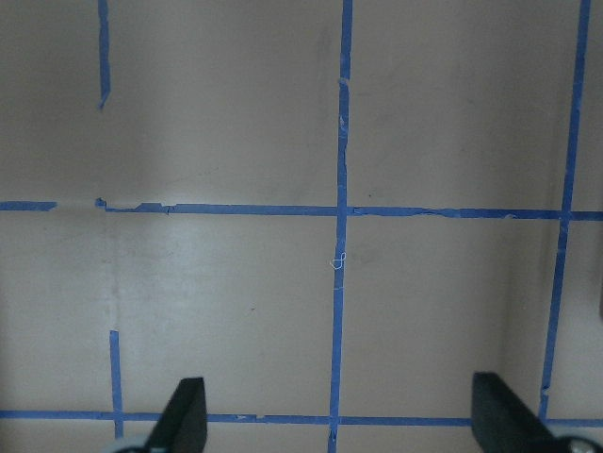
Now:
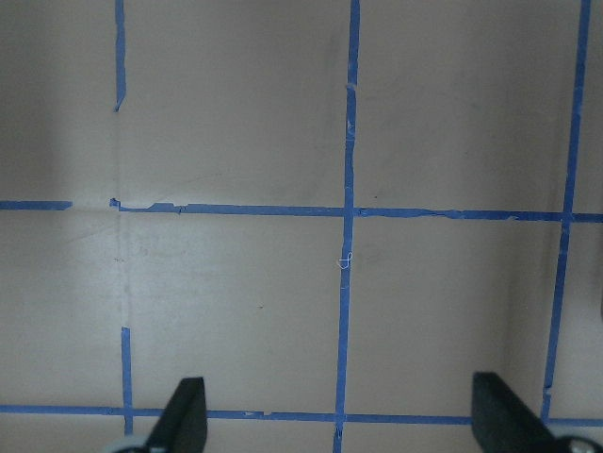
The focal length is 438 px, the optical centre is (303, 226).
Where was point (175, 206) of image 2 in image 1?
[163, 206]
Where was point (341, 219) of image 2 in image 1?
[334, 218]
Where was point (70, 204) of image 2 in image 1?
[54, 204]
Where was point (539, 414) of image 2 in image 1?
[537, 415]
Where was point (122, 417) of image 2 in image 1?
[112, 422]
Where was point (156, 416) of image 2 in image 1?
[148, 420]
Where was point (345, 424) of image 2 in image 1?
[339, 426]
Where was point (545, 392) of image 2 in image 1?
[543, 392]
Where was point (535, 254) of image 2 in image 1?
[533, 253]
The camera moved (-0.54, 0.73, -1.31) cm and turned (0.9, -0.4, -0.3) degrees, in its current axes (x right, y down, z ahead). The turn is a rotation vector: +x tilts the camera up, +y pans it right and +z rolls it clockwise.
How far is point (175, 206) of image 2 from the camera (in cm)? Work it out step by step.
Same point in image 1: (163, 206)
Lens distortion: small
With the camera's turn undone = (163, 206) rotated by (-0.9, 0.4, 0.3) degrees = (167, 212)
Shift in x = 167 - 175 = -8 px, too small to triangulate
Depth by eye: about 47.6 cm
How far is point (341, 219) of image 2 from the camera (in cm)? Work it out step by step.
Same point in image 1: (334, 218)
Lens distortion: small
With the camera's turn undone = (334, 218) rotated by (-0.9, 0.4, 0.3) degrees = (337, 225)
Shift in y = 225 - 219 = 6 px, too small to triangulate
Depth by eye: about 47.7 cm
